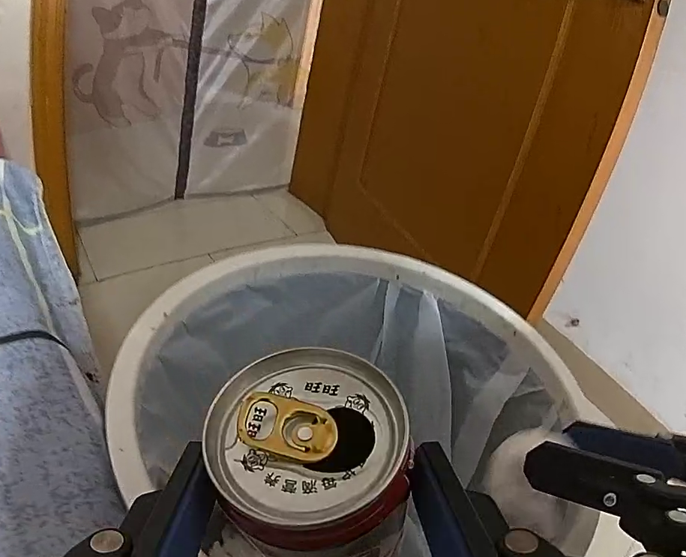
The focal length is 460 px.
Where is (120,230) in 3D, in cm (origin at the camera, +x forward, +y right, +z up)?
(120.8, -63.2, 15.0)

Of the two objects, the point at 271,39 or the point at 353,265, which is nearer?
the point at 353,265

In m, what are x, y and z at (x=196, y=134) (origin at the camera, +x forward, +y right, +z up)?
(1.286, -0.428, 0.439)

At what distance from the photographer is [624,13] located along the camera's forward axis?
47.0cm

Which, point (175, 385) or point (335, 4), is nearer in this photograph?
point (175, 385)

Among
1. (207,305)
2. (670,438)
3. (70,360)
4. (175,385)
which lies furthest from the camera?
(207,305)

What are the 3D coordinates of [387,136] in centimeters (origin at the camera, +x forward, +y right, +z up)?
(107.2, 11.0, 34.2)

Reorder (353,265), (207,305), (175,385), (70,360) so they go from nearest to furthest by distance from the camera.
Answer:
1. (70,360)
2. (175,385)
3. (207,305)
4. (353,265)

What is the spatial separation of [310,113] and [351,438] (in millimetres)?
1430

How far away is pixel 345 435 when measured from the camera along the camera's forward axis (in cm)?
10.1

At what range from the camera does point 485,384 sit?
28.6 centimetres

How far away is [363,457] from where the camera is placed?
0.10 metres

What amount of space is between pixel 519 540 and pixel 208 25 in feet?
4.37

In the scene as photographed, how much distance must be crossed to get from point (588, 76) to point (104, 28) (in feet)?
3.47

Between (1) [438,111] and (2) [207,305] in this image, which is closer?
(2) [207,305]

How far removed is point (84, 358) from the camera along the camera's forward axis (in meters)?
0.23

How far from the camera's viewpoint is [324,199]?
1434 millimetres

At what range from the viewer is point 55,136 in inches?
30.31

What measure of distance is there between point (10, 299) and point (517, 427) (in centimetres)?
30.5

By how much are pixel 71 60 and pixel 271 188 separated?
0.82 metres

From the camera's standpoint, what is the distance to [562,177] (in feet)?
2.06

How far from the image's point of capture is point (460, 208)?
2.824 ft

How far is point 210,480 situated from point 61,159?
945mm
